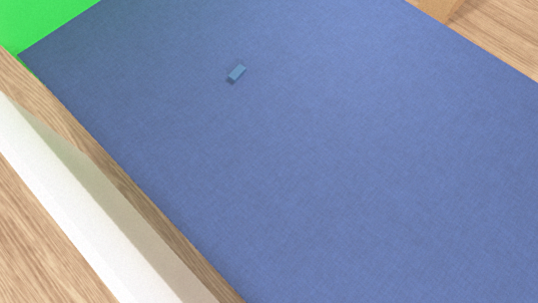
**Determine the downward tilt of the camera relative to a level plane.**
70°

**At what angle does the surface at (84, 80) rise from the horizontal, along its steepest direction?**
0°

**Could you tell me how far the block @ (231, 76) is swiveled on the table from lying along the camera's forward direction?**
36°

